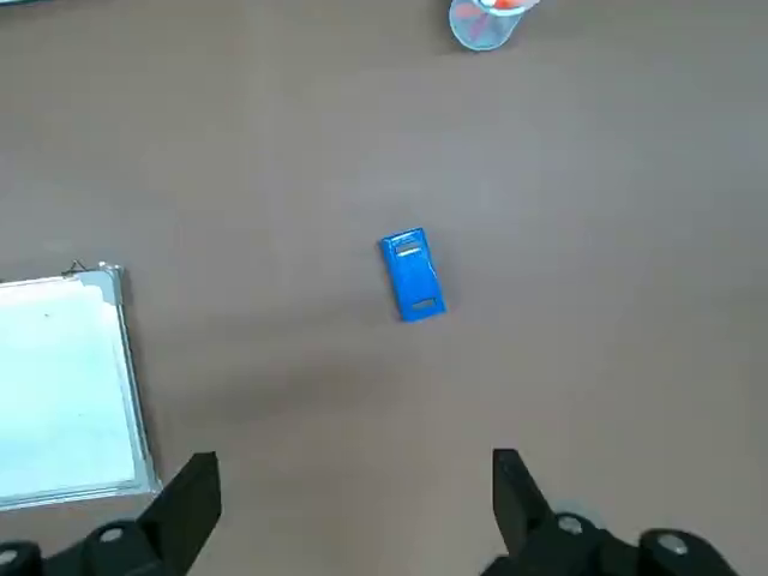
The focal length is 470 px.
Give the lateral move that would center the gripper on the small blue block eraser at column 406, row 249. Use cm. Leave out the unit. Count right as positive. 3.2
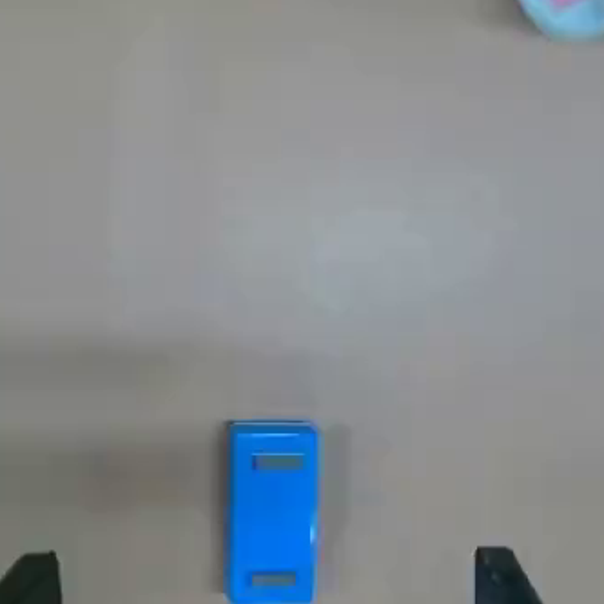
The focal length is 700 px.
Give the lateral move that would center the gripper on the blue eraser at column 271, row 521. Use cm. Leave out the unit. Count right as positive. -1.7
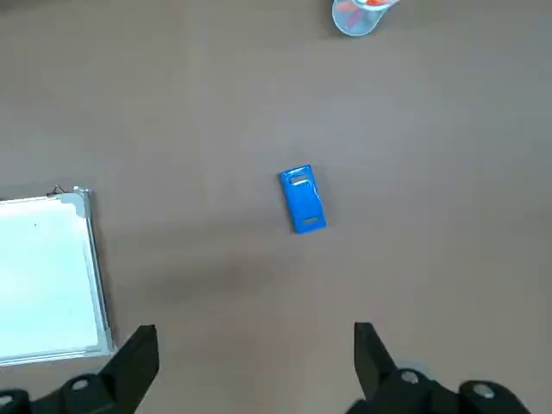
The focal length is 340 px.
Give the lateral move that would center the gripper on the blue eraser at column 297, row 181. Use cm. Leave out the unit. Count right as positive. 4.1
